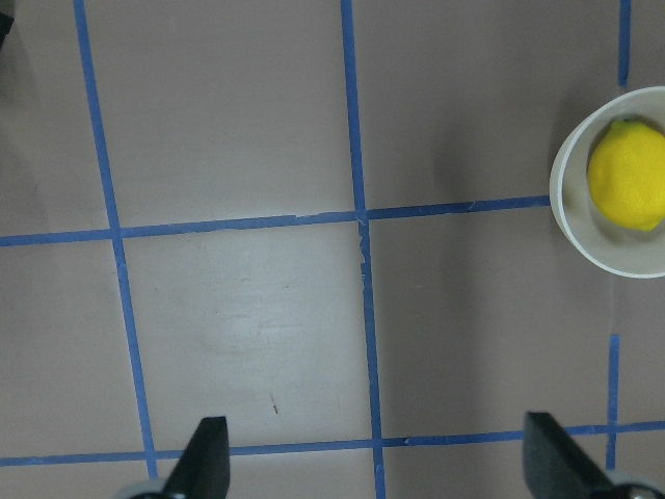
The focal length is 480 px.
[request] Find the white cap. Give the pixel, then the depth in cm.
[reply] This image doesn't seem to have a white cap in it.
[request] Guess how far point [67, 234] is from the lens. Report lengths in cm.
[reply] 47.1 centimetres
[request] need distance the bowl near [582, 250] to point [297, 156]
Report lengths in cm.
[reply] 25.9 centimetres
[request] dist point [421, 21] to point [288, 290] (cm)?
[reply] 27.7 centimetres
